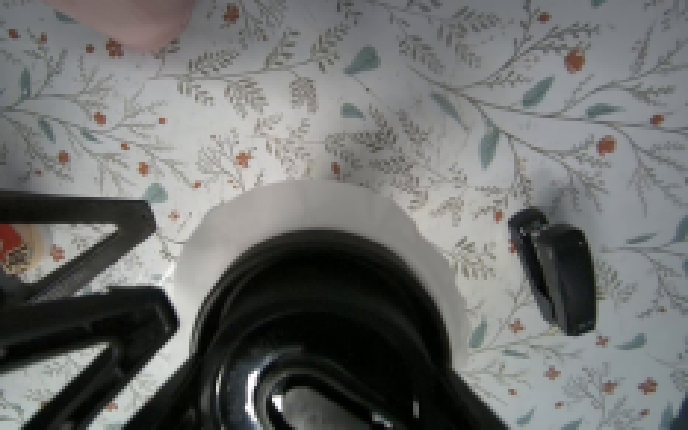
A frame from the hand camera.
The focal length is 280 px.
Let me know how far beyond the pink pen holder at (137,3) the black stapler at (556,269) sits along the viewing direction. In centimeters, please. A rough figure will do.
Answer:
6
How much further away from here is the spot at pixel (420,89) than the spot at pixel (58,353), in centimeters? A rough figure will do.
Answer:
19
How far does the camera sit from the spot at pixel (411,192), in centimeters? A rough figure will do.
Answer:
27
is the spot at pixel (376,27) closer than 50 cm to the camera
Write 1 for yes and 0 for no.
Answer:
1
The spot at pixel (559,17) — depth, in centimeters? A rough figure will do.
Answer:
25
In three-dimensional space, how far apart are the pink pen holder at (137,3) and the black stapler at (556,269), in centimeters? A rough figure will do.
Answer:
36
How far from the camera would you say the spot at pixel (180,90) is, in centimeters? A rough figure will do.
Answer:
24
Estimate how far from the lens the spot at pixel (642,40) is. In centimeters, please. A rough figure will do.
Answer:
26
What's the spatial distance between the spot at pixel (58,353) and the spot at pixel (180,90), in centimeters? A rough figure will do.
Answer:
24
